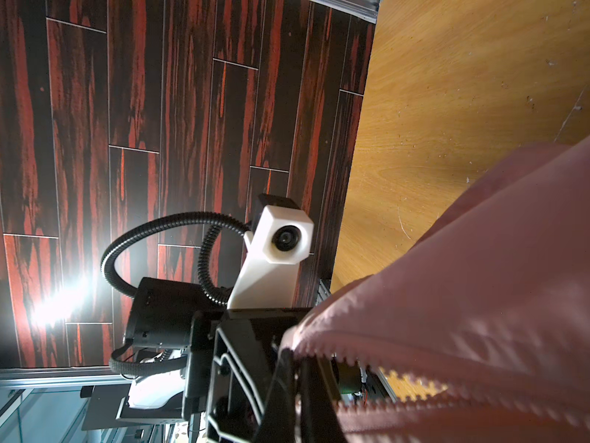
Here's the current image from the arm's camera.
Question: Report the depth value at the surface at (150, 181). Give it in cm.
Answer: 63.3

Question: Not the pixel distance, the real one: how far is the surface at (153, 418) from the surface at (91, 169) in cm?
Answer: 53.2

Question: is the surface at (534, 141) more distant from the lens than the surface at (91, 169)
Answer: no

